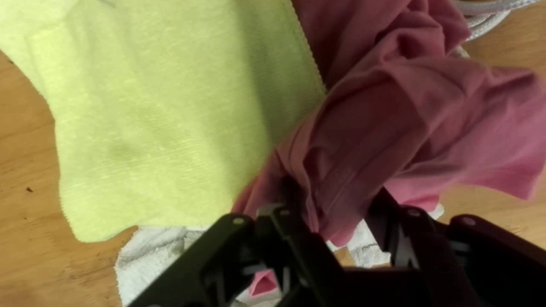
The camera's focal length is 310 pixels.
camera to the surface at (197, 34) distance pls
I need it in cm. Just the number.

17.1

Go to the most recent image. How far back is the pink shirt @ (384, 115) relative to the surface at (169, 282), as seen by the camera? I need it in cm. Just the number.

5.4

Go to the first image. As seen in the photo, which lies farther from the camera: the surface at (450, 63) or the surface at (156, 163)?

surface at (156, 163)

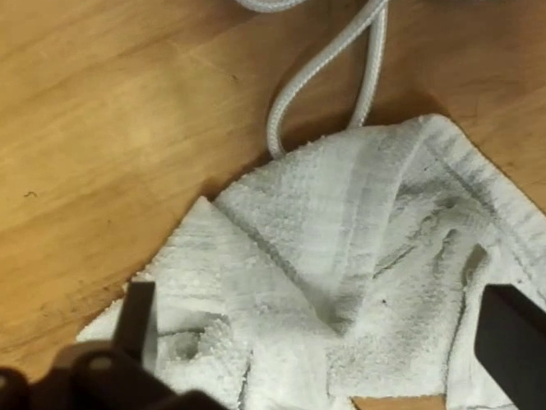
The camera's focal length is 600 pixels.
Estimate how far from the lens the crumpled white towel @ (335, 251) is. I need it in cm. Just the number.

26.7

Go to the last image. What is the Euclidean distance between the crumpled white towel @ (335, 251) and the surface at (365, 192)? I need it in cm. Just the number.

3.0

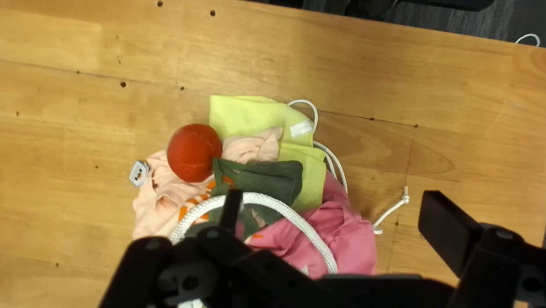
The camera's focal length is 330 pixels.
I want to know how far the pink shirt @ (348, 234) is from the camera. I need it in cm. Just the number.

43.6

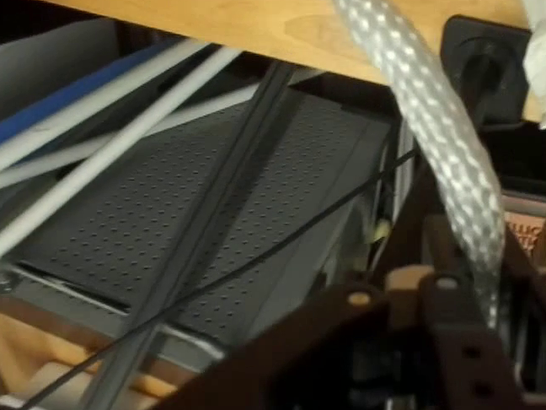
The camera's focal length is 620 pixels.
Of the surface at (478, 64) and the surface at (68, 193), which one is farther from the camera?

surface at (68, 193)

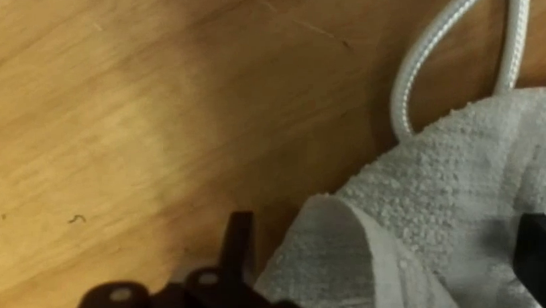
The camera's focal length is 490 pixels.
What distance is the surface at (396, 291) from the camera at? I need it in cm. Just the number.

14.4

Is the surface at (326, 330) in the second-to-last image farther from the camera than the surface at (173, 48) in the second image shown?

nope

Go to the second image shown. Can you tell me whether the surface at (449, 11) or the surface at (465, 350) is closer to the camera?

surface at (449, 11)

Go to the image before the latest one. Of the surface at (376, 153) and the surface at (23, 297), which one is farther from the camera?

surface at (376, 153)

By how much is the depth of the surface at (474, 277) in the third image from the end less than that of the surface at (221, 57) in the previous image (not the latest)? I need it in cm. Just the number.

111.5

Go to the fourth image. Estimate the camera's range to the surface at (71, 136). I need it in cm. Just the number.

124.0

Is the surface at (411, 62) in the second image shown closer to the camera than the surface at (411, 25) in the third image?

yep

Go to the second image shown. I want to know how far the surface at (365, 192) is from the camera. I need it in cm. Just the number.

25.6

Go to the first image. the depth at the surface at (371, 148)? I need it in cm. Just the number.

14.2

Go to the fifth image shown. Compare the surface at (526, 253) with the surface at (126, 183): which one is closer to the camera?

surface at (526, 253)

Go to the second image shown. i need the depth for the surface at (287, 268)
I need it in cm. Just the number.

27.2

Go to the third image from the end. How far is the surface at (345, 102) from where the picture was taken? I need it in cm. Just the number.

50.4

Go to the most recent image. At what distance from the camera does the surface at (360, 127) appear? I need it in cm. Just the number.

16.6

